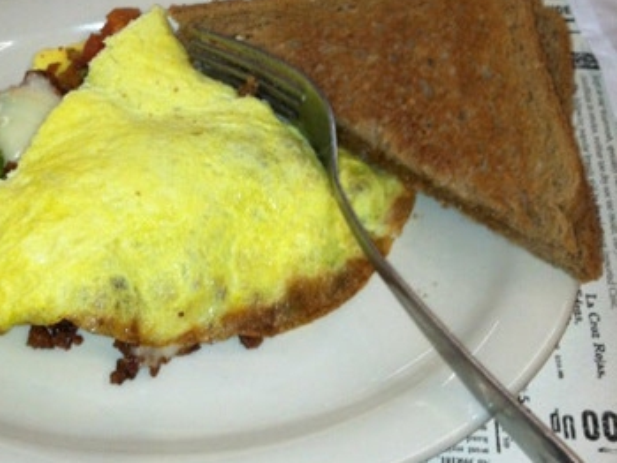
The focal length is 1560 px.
The scene depth at the fork tines is 51 centimeters.
A ruler laid along the fork tines would read about 4 centimeters.
The direct distance between the fork tines at (244, 69) and the toast crust at (442, 89) works out to 6 centimeters.
The toast crust at (442, 89) appears at a camera distance of 49 centimeters.
